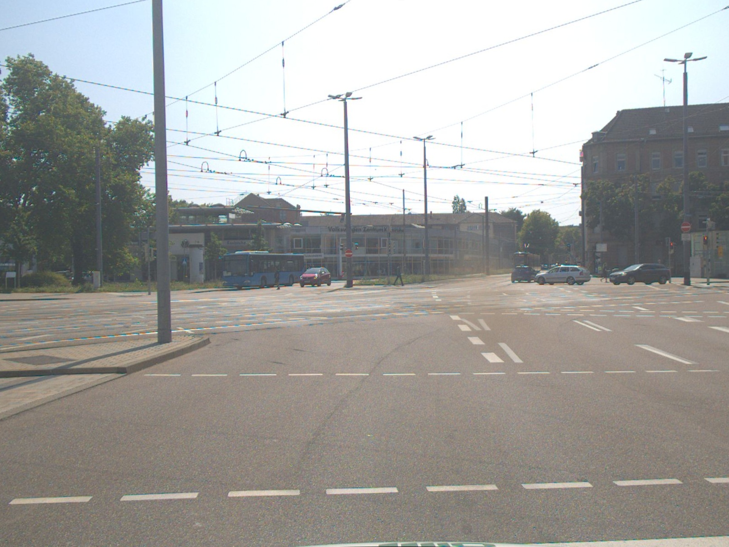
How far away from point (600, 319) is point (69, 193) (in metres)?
52.7

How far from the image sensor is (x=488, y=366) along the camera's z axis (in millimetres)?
11936

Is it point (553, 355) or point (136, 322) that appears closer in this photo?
point (553, 355)

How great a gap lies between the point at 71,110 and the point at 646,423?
73.0 meters

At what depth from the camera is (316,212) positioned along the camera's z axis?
56.2 meters

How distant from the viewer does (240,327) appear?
756 inches

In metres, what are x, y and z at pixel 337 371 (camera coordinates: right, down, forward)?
(-0.41, 1.43, 11.29)

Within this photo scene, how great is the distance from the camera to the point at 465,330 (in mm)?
18068

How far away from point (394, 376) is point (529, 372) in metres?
2.11

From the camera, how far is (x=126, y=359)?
1169 centimetres

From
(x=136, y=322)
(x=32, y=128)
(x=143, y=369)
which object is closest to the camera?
(x=143, y=369)

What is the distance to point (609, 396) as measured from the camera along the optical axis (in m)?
8.91

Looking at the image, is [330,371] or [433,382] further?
[330,371]

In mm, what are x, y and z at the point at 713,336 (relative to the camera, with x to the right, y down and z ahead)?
(8100, 1385, 16751)

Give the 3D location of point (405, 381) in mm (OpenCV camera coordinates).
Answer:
(580, 1454, 10425)

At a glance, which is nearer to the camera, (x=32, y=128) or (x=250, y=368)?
(x=250, y=368)

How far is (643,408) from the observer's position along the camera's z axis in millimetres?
8159

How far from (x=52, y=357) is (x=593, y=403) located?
874 centimetres

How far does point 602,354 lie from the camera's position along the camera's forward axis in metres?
13.4

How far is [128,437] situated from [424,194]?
2803 inches

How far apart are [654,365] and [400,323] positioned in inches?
346

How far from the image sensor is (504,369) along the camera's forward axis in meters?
11.4

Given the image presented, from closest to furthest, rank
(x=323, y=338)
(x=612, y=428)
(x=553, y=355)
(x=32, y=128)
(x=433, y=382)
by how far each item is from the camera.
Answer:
(x=612, y=428) < (x=433, y=382) < (x=553, y=355) < (x=323, y=338) < (x=32, y=128)
